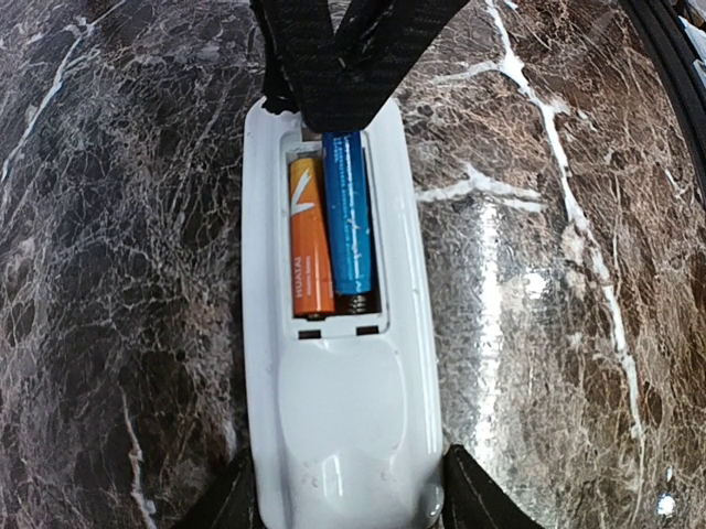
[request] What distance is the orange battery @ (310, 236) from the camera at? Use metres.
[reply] 0.095 m
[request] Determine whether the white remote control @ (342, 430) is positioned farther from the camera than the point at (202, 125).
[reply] No
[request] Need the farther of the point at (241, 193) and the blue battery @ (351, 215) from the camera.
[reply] The point at (241, 193)
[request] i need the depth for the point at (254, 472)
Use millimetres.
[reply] 84 mm
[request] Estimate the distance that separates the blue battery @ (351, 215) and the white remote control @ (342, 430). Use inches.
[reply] 2.0 in
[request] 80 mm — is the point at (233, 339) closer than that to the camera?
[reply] No
